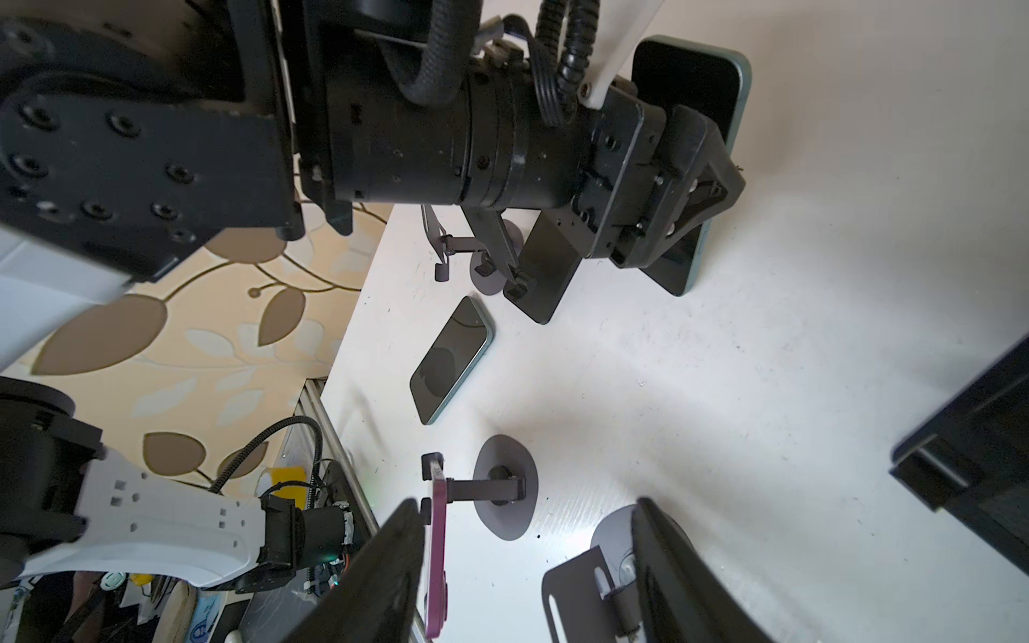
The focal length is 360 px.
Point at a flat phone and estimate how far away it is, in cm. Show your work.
Position in the image: (453, 361)
Edge pixels: (418, 411), (484, 308)
Apparent size = √((484 − 418)² + (411 − 308)²) = 122 px
Real size ≈ 14.8 cm
Distance from the camera = focal length × real size ÷ apparent size = 360 × 14.8 ÷ 122 = 43.7 cm
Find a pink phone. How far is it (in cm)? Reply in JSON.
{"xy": [437, 557], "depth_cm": 18.7}
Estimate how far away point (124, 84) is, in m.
0.10
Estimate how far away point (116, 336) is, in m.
0.51
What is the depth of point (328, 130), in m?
0.13
